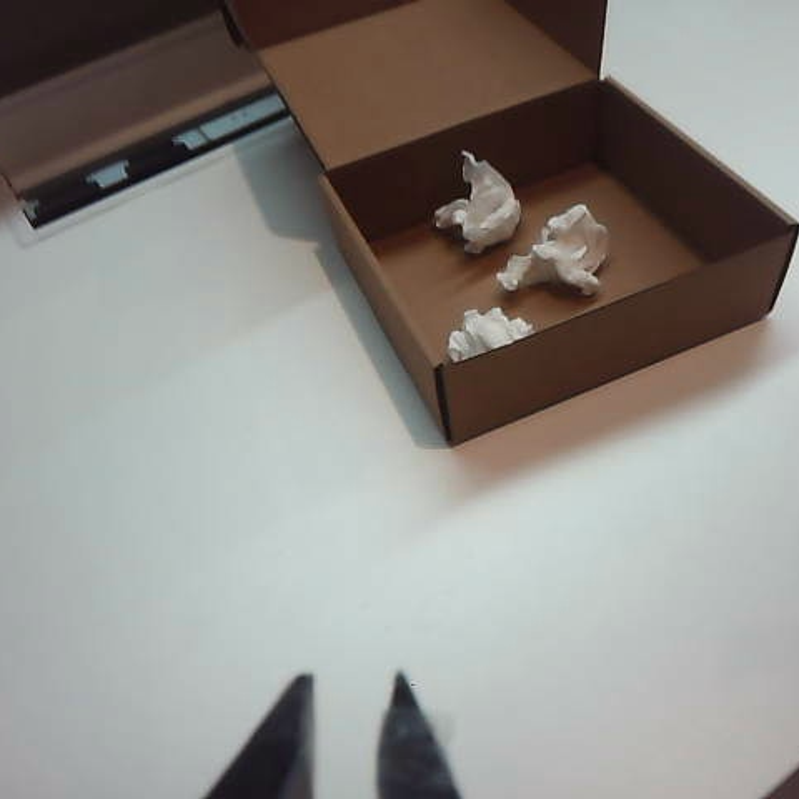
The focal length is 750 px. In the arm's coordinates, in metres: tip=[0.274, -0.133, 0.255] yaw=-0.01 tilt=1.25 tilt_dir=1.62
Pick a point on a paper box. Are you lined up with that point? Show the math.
Paper box: pixel (611, 357)
Spot straight below the gripper: below the picture
Gap right in the picture ≈ 0.074 m
Gap up in the picture ≈ 0.252 m
Picture right, in the arm's axes = (cos(yaw), sin(yaw)) = (cos(-0.01), sin(-0.01)) = (1.000, -0.010)
Picture up, in the arm's axes = (-sin(yaw), cos(yaw)) = (0.010, 1.000)
Move = gap right × picture right + gap up × picture up = 0.074 × (1.000, -0.010) + 0.252 × (0.010, 1.000) = (0.077, 0.251) m
Target = tip + move = (0.274, -0.133) + (0.077, 0.251) = (0.351, 0.118) m
Length of the move = √(0.077² + 0.251²) = 0.263 m
Lined up (within 0.02 m)? 0.263 ≥ 0.02, so no
